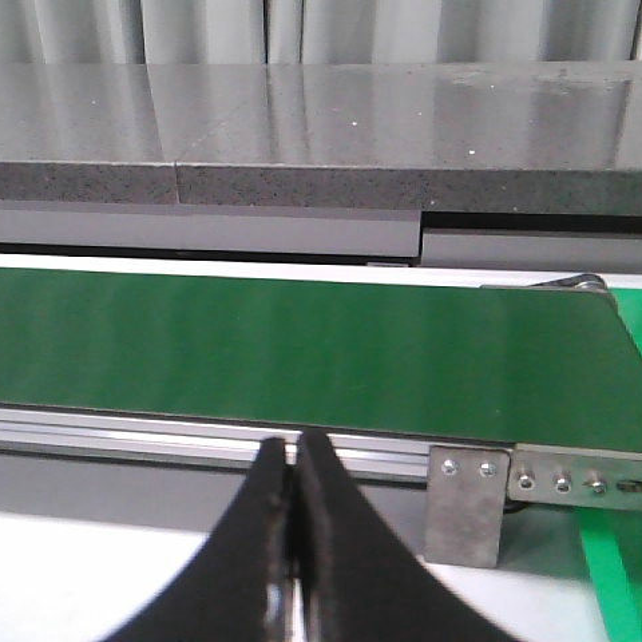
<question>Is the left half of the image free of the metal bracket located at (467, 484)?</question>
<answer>yes</answer>
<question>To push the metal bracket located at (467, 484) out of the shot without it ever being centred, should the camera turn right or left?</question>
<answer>left</answer>
